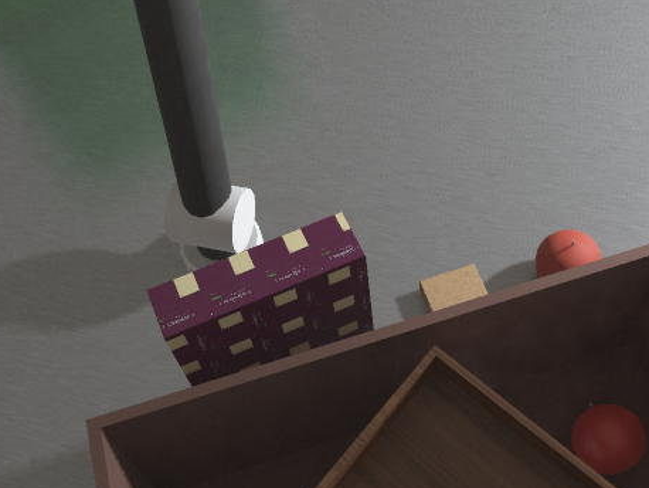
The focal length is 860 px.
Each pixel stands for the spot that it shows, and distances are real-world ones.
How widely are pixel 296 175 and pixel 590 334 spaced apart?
0.465m

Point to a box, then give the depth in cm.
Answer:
[267,302], 79.1 cm

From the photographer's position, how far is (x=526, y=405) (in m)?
0.989

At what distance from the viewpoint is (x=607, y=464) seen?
88.8 centimetres

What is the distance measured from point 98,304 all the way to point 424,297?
1.387 feet

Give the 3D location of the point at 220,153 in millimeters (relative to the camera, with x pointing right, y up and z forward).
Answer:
(-118, 102, 981)

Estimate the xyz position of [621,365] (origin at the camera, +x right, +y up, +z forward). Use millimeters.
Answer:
(351, -143, 1004)

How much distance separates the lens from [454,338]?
858 mm

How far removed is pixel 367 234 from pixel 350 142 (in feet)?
0.524

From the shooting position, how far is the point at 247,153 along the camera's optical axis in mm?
1237

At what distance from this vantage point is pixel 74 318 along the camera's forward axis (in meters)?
1.117

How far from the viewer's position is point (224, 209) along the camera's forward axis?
102.6 cm

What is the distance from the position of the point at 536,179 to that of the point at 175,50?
541 mm

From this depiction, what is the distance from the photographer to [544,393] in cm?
99.4

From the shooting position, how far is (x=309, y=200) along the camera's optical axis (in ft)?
3.876
